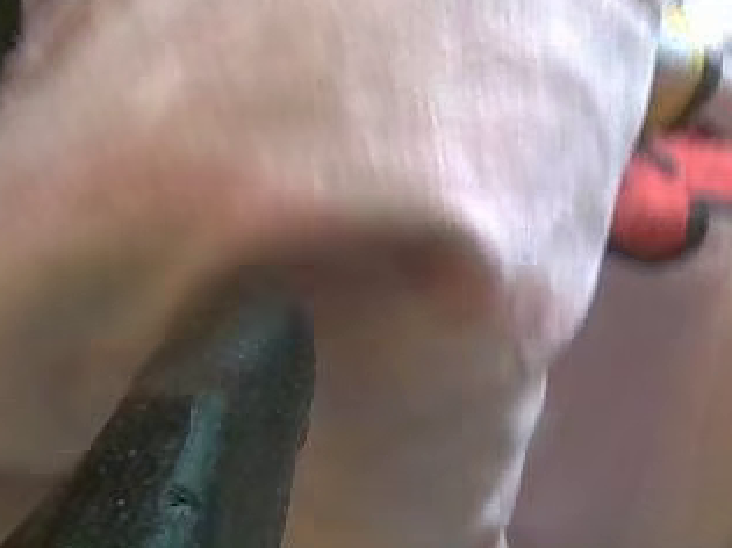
Estimate the true distance between pixel (410, 370) and pixel (489, 184). Close to 2.7 centimeters.
If I drew a straight line from pixel (66, 75) to pixel (393, 49), how long would it be? About 4.4 centimeters apart.
How much distance lies between pixel (12, 172) and pixel (702, 391), point to point? ~12.2 centimeters
Figure out the depth difference between pixel (393, 49) and the closer pixel (166, 381) That's about 2.1 centimeters.
Depth to pixel (702, 391), please. The camera is 17.1 centimeters from pixel (702, 391).
Depth reading at pixel (489, 184)? 10.6 centimeters, roughly.
